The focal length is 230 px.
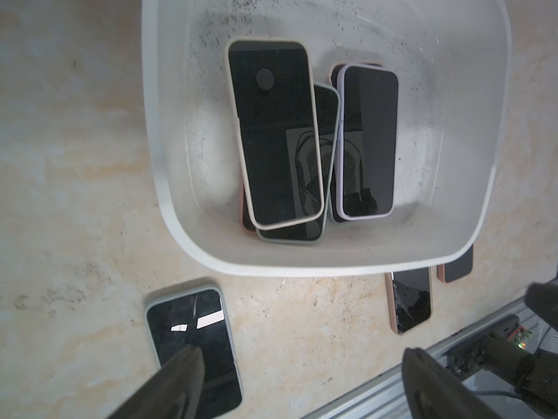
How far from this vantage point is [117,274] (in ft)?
0.744

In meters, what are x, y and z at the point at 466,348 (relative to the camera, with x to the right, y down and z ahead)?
(0.338, 0.234, 0.389)

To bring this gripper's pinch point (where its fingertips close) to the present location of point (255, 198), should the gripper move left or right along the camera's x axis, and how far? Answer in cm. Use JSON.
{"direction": "left", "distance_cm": 2.7}

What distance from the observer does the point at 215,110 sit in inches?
9.28

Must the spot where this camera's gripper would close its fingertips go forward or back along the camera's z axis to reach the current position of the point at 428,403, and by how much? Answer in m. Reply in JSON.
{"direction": "back", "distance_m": 0.022}

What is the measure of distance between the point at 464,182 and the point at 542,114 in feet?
1.011

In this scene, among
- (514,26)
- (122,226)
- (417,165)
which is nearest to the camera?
(122,226)

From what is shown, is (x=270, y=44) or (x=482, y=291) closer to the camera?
(x=270, y=44)

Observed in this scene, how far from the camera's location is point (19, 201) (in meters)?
0.202

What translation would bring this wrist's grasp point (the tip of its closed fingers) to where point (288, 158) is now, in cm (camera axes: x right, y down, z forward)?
(0.3, -9.8, 12.5)

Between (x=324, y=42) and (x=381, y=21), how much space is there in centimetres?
8.0

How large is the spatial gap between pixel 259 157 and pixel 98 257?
0.168 metres

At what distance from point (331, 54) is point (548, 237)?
23.02 inches

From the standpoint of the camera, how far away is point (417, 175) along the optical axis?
1.044ft

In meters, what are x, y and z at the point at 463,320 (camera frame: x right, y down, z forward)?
(0.336, 0.188, 0.396)

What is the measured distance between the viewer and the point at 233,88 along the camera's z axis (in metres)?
0.199

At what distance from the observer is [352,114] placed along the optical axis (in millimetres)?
246

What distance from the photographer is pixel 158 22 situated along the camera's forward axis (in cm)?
15.3

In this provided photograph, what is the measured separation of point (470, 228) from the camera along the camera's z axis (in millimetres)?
262

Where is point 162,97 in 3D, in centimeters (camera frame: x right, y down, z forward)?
(-7.4, -6.7, 15.9)

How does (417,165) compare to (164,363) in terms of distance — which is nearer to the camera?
(164,363)

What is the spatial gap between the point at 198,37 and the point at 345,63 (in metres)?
0.145

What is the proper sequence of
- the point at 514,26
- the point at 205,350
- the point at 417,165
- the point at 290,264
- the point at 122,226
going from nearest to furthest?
the point at 290,264 < the point at 122,226 < the point at 205,350 < the point at 417,165 < the point at 514,26

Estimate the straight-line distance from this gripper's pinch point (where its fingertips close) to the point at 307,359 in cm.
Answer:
24.9

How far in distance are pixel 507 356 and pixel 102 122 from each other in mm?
640

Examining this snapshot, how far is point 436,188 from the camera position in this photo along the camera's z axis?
12.18 inches

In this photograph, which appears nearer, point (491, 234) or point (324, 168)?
point (324, 168)
